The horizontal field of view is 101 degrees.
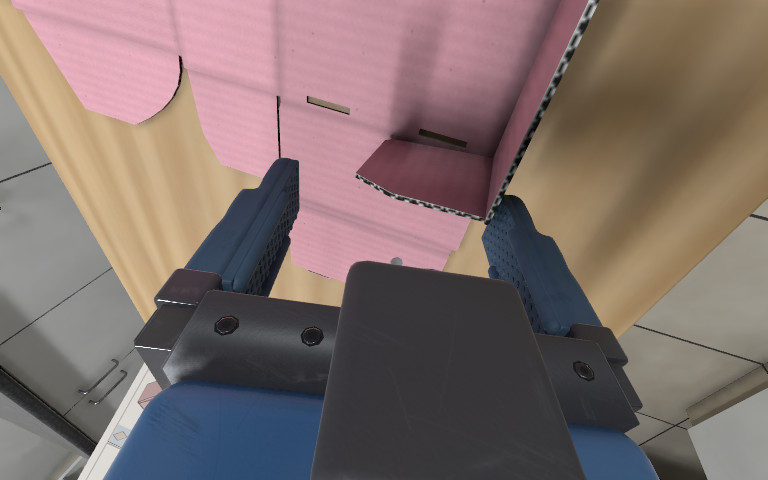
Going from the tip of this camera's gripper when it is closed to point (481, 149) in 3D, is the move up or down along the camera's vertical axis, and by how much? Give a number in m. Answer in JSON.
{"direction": "up", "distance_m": 0.039}

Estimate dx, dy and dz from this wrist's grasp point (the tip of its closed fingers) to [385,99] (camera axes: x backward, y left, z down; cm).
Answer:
(-4.7, 0.5, -7.1)

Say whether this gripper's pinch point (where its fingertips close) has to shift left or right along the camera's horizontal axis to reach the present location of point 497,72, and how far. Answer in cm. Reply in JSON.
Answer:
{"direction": "right", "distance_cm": 5.7}

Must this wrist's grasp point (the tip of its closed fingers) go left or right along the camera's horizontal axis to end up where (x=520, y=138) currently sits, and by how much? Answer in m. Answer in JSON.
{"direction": "right", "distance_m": 0.048}

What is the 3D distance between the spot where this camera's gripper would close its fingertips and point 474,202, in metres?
0.038

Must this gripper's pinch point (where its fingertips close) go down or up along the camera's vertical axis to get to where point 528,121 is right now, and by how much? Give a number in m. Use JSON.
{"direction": "up", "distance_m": 0.027}

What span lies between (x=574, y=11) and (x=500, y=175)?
0.062m

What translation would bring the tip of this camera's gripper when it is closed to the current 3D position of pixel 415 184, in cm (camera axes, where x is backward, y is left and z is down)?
(-1.2, -1.0, -1.0)

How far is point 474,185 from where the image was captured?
0.565ft

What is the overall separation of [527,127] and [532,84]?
0.133 feet

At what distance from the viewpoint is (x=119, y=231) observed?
1.303 ft

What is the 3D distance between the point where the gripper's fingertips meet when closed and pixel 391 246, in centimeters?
12.0

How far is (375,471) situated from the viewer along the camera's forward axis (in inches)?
1.30

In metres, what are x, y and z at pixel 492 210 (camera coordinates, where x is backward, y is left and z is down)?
(-0.143, -0.049, -0.013)

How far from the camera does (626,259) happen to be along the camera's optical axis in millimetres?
222

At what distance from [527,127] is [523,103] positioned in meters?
0.042

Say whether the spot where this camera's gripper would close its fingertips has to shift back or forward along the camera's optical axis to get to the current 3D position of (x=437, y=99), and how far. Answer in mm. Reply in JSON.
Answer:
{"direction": "forward", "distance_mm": 38}

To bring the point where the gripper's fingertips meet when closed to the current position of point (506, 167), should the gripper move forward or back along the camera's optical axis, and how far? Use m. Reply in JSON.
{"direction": "back", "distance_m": 0.020}

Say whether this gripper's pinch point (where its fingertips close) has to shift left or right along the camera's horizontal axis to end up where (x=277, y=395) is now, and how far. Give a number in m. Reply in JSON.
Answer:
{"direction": "left", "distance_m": 0.026}

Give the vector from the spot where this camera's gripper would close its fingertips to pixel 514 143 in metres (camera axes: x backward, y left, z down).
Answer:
(0.019, -0.050, -0.023)
